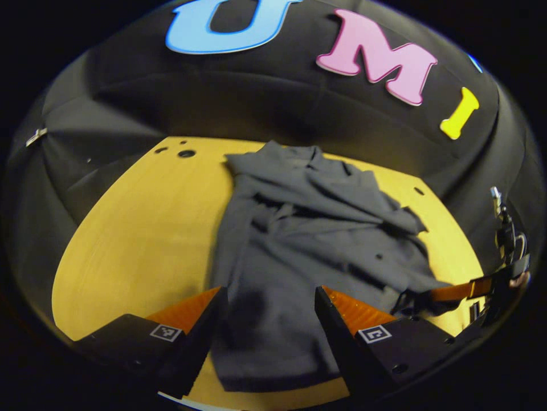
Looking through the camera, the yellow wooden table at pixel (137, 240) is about 0.230 m away.
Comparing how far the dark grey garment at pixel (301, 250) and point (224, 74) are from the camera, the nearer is the dark grey garment at pixel (301, 250).
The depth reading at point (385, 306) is 0.188 m.
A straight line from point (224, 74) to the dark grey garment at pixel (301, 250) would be 0.488 m long.
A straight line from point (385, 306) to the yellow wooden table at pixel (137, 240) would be 0.397 m long.
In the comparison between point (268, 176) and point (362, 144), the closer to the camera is point (268, 176).
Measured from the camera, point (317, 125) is 0.491 m away.
